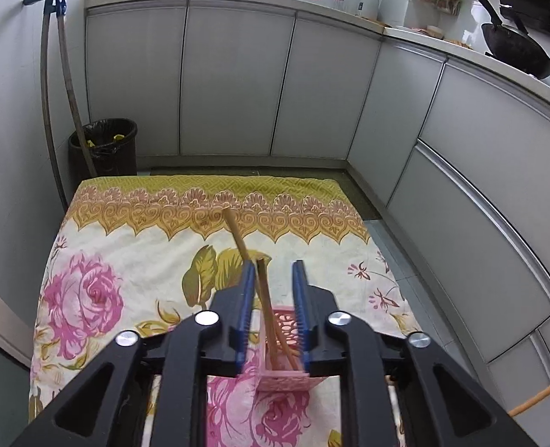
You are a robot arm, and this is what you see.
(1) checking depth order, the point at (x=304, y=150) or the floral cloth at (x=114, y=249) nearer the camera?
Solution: The floral cloth at (x=114, y=249).
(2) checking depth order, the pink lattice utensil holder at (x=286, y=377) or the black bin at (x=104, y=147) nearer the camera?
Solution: The pink lattice utensil holder.
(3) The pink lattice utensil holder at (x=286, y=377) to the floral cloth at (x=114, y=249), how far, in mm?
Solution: About 325mm.
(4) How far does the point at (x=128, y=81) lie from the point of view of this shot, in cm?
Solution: About 76.2cm.
